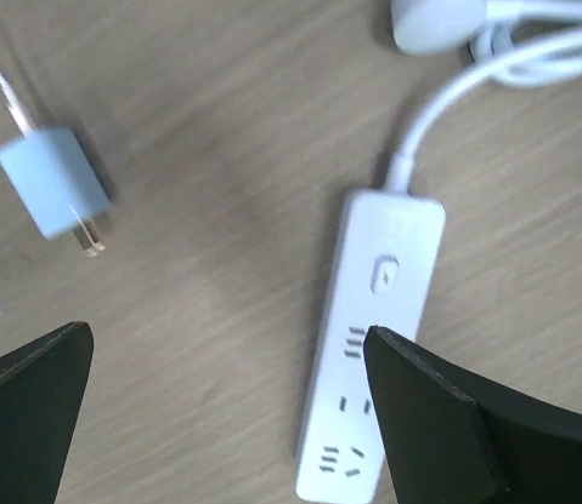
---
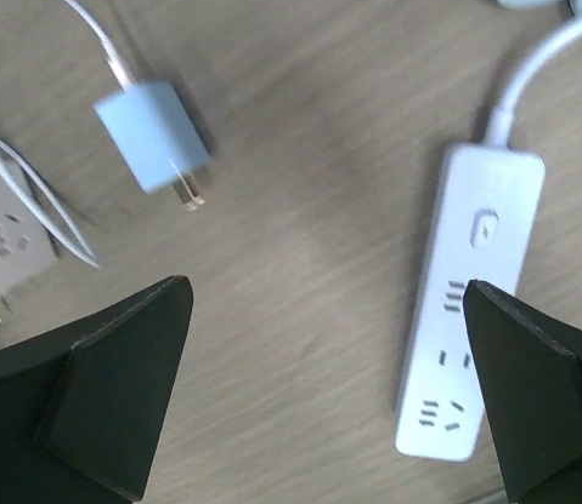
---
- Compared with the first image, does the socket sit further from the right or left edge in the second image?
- left
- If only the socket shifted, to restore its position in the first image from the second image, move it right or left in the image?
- left
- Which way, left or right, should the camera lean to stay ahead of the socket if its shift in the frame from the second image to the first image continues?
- left
